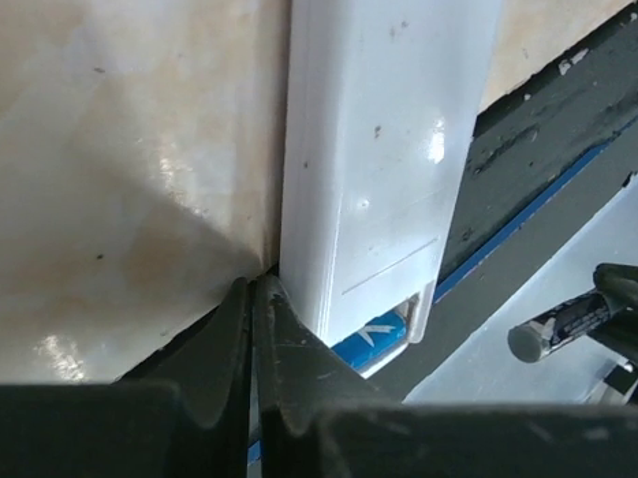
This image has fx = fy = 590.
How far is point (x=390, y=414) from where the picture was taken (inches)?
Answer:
~1.3 inches
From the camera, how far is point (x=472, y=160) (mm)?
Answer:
~201 millimetres
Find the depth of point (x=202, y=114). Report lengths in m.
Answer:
~0.111 metres
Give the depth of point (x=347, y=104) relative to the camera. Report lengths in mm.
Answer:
~112 millimetres
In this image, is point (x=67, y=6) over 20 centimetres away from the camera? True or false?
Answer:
false
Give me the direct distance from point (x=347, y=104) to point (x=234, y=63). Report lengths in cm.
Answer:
~2.3 centimetres
